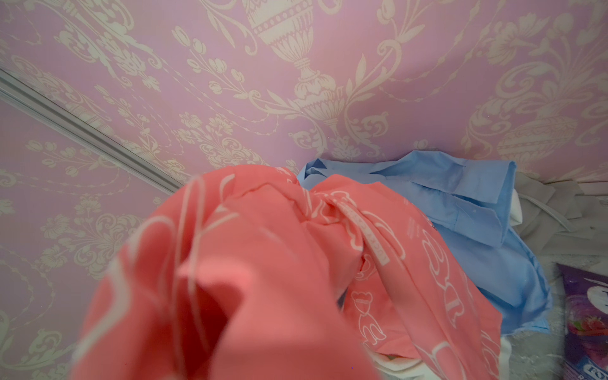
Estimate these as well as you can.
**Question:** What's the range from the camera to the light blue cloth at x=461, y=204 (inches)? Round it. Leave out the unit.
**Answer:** 12

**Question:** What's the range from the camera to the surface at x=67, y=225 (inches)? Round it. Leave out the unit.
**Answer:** 20

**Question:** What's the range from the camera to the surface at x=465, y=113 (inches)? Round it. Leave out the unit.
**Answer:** 12

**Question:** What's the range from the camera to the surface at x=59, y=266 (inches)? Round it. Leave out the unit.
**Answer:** 19

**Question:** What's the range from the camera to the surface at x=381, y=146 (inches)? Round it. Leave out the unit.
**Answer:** 15

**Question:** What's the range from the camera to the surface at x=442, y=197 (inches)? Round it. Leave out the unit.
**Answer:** 13

